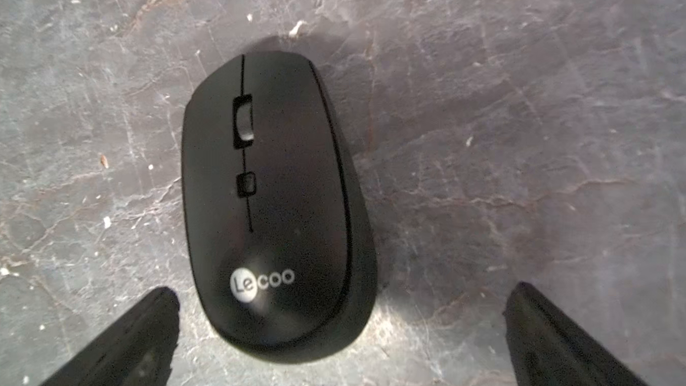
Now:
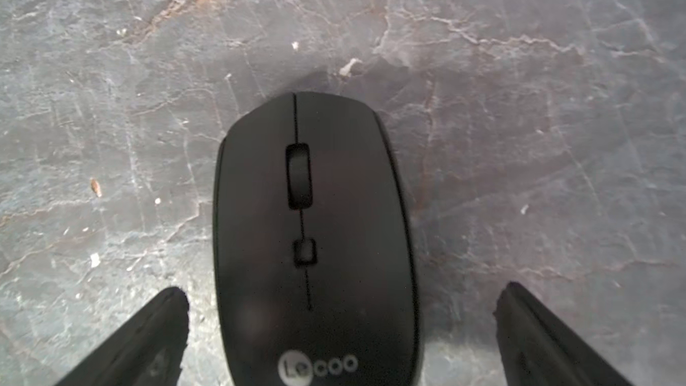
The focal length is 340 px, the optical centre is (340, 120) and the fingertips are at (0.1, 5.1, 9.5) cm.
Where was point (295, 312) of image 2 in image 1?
[240, 235]
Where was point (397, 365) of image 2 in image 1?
[331, 277]
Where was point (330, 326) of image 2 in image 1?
[269, 245]
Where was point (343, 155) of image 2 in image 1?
[279, 99]
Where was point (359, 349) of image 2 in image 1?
[295, 264]
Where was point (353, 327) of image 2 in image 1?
[290, 245]
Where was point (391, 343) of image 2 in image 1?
[324, 257]
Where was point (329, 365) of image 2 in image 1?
[269, 279]
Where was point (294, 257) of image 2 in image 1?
[238, 188]
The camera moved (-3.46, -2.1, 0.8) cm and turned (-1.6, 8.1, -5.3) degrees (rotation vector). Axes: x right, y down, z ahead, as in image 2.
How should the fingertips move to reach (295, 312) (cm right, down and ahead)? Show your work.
Match in image 1: (240, 235)
Lens distortion: small
With the camera's turn undone = (240, 235) rotated by (1.6, -8.1, 5.3) degrees = (176, 218)
Disparity in x = 176 - 295 = -119 px
Pixels from centre = 176 - 340 = -164 px
Depth = (focal length × move right - pixels from centre × move ahead) / disparity = (340 × (-3.46) - (-164) × 0.8) / (-119) = (-1176.4 - (-131.2)) / (-119) = -1045.2 / (-119) = 8.8 cm
Right of the camera ≈ -1.2 cm
Down from the camera ≈ 4.6 cm
Offset = (right, down, depth) - fingertips = (-1.2, 4.6, 8.8) - (0.1, 5.1, 9.5) = (-1.3, -0.5, -0.7) cm
Would the fingertips close on that exact spot? yes
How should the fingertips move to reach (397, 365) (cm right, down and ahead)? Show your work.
Match in image 1: (331, 277)
Lens distortion: small
With the camera's turn undone = (331, 277) rotated by (1.6, -8.1, 5.3) degrees = (269, 264)
Disparity in x = 269 - 397 = -128 px
Pixels from centre = 269 - 340 = -71 px
Depth = (focal length × move right - pixels from centre × move ahead) / disparity = (340 × (-3.46) - (-71) × 0.8) / (-128) = (-1176.4 - (-56.8)) / (-128) = -1119.6 / (-128) = 8.7 cm
Right of the camera ≈ 1.5 cm
Down from the camera ≈ 5.9 cm
Offset = (right, down, depth) - fingertips = (1.5, 5.9, 8.7) - (0.1, 5.1, 9.5) = (1.4, 0.8, -0.8) cm
Would the fingertips close on that exact spot? yes
